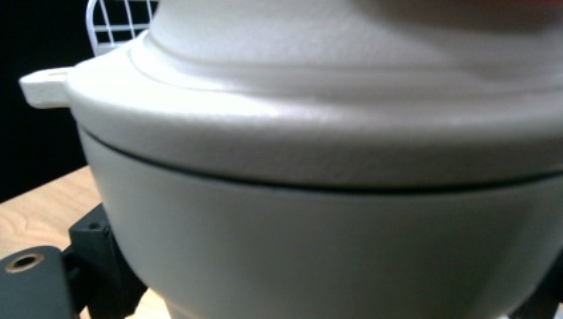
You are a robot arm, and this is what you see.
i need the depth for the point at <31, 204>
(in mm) 388 millimeters from the camera.
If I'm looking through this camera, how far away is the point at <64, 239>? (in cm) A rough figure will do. About 32 centimeters from the camera.
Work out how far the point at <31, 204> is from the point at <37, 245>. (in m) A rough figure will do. About 0.10 meters apart.
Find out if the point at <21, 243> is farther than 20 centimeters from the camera yes
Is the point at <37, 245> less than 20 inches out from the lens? yes
